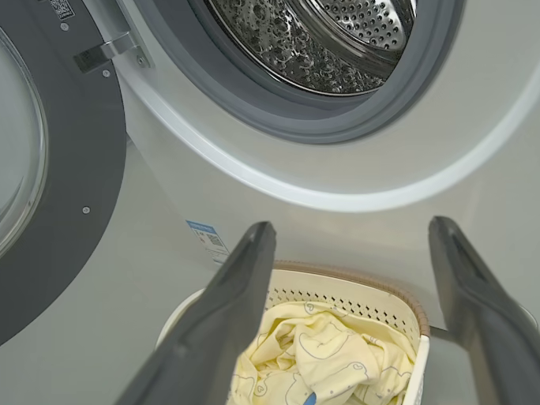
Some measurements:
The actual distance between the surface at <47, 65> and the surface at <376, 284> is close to 38.4 cm.
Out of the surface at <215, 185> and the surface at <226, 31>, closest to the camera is the surface at <226, 31>.
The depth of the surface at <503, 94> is 23.8 cm.
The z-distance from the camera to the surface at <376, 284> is 42.4 cm.
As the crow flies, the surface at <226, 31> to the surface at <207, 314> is 42.4 cm.
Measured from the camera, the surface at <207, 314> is 7.9 cm away.
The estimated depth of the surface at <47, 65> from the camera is 39.5 cm.
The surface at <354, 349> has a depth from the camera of 42.0 cm.
